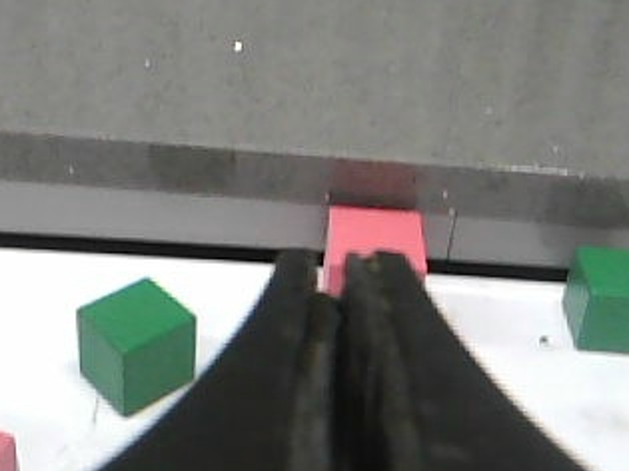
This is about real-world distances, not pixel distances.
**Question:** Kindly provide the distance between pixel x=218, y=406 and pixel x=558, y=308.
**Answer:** They're about 60.9 cm apart.

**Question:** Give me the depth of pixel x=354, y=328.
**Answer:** Looks like 11.5 cm.

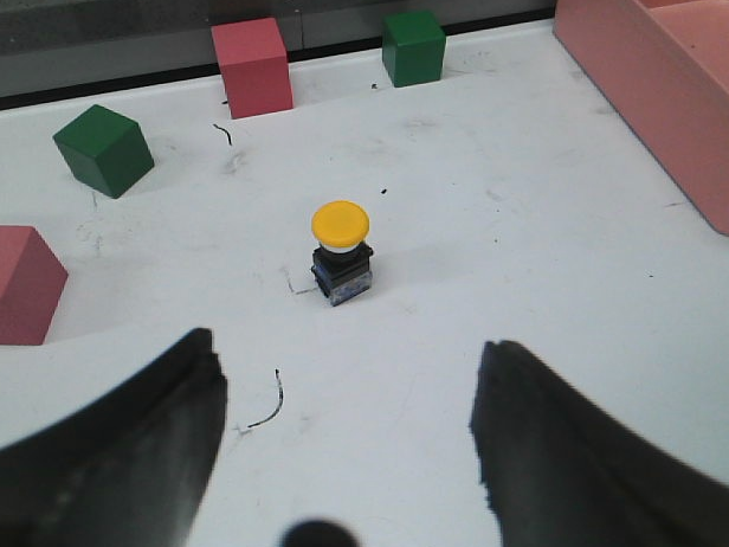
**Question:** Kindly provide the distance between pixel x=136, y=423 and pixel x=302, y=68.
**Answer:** They're about 55.1 cm apart.

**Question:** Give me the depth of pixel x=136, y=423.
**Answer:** Looks like 8.1 cm.

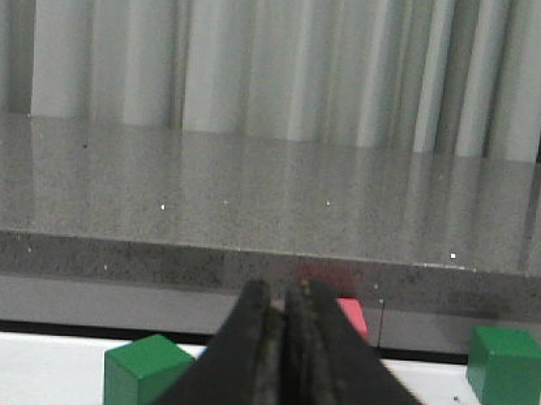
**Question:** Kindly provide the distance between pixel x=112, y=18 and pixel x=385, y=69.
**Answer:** They're about 50.2 cm apart.

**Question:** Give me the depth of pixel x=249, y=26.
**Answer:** Looks like 117.4 cm.

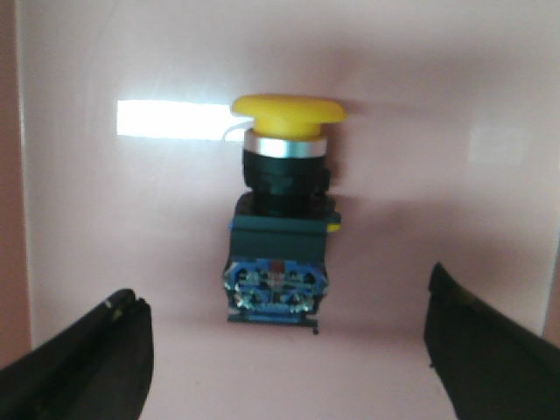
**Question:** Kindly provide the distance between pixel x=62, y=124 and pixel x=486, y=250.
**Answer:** They're about 18.1 cm apart.

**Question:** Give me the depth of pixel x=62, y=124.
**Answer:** Looks like 17.2 cm.

